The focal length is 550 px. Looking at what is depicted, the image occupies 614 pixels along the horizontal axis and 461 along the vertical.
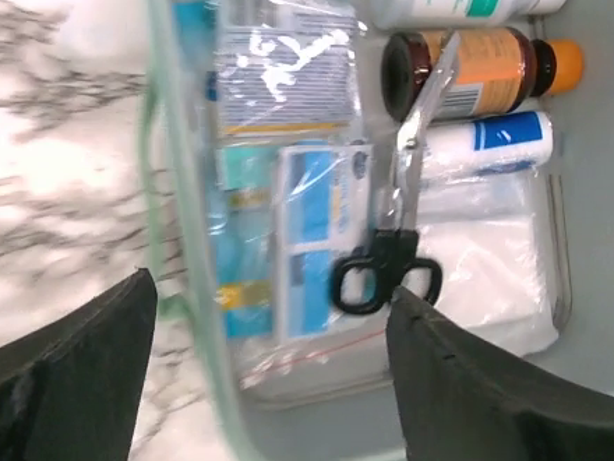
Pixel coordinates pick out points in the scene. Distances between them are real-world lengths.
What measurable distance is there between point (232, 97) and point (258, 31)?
0.033 m

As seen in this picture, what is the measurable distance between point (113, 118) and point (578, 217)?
263 mm

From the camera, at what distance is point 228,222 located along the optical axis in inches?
10.67

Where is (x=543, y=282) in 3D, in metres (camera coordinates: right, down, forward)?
(0.135, 0.030, 0.317)

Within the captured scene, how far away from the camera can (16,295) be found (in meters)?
0.277

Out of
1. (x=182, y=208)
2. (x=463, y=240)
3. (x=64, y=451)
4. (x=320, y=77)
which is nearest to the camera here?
(x=64, y=451)

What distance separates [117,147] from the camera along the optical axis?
283 millimetres

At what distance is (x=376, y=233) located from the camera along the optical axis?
0.907 ft

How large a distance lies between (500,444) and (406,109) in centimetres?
22.7

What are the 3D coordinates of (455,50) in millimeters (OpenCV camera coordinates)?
(71, -86, 263)

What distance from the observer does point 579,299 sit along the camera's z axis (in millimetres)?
325

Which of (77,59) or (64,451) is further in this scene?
(77,59)

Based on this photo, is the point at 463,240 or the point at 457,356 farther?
the point at 463,240

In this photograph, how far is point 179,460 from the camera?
0.303 meters

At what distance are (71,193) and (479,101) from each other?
0.214 m

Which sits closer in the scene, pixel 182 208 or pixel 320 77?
pixel 182 208

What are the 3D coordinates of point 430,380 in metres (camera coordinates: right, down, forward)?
(0.022, 0.027, 0.099)

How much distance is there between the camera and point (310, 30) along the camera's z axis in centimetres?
26.3

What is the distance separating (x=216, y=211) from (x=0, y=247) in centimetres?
11.4

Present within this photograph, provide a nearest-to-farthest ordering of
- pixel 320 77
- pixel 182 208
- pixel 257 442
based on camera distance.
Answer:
pixel 182 208 → pixel 257 442 → pixel 320 77

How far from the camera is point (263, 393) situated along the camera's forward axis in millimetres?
295

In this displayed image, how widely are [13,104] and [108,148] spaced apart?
0.051 meters

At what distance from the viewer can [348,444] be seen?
0.252 meters
